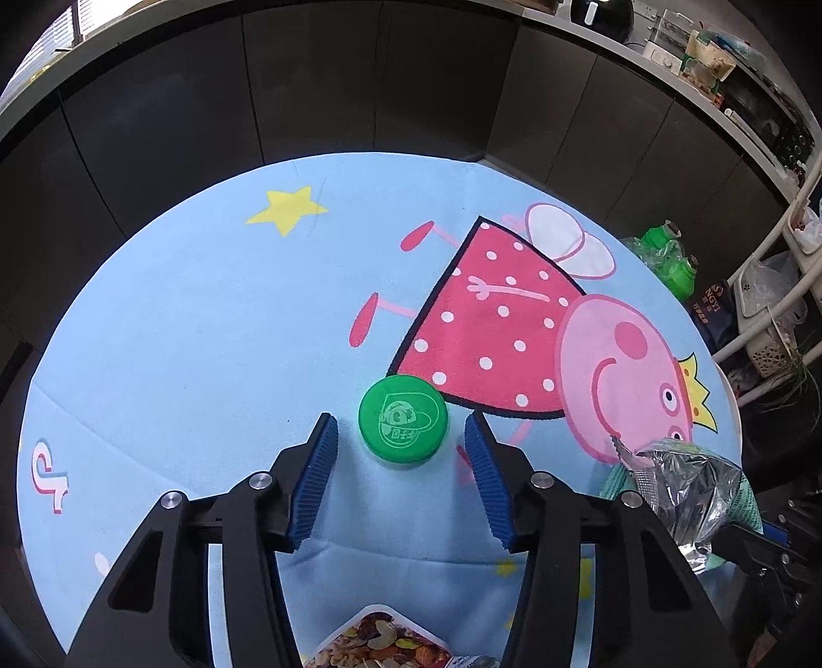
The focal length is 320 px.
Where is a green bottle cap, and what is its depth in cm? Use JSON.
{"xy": [402, 420], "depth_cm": 12.5}
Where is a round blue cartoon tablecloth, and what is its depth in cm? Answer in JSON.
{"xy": [206, 329], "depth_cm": 14.4}
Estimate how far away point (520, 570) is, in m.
0.104
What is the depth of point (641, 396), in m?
0.146
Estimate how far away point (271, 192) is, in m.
0.194
